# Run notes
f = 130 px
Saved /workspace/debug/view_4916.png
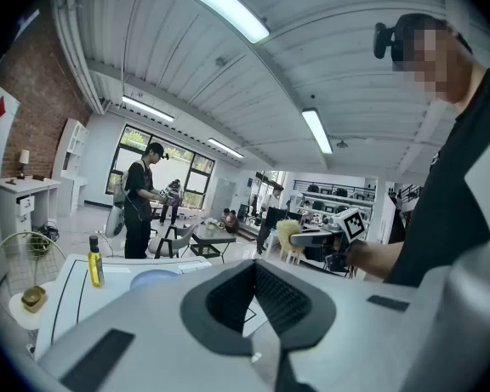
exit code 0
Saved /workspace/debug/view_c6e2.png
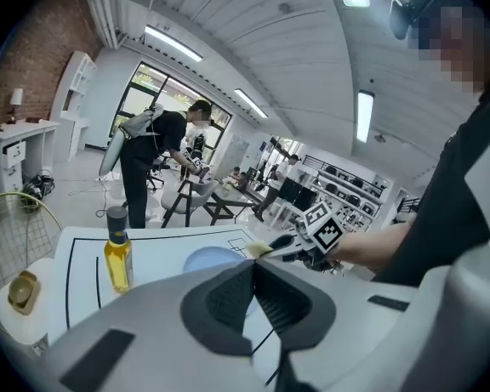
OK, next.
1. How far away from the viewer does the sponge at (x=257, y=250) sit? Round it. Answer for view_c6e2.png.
0.3m.
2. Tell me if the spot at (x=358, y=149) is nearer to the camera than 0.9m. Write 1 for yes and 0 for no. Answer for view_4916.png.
0
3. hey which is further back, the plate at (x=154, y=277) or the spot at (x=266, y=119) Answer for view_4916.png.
The spot at (x=266, y=119).
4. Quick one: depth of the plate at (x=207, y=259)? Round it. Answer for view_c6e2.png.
0.4m.
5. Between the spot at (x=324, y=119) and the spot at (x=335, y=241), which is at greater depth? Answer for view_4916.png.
The spot at (x=324, y=119).
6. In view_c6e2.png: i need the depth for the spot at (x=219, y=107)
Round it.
4.0m.
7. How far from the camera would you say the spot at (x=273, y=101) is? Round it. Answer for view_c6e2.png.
2.7m.
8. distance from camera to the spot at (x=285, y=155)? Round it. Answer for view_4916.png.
3.7m.
